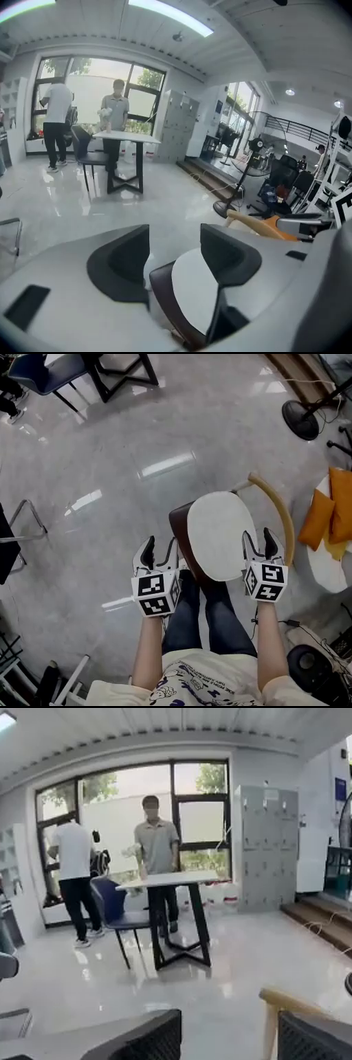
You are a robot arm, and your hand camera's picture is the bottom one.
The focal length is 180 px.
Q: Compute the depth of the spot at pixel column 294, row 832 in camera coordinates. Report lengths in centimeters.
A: I'd estimate 251.2 centimeters.
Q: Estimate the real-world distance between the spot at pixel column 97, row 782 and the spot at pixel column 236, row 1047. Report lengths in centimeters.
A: About 423.9 centimeters, straight-line.
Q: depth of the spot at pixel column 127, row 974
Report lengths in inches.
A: Approximately 62.2 inches.
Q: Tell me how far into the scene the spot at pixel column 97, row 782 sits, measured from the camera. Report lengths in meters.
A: Estimated at 3.384 meters.
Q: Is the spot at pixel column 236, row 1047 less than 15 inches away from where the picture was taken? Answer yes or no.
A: no
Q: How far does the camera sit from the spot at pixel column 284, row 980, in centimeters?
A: Approximately 108.8 centimeters.
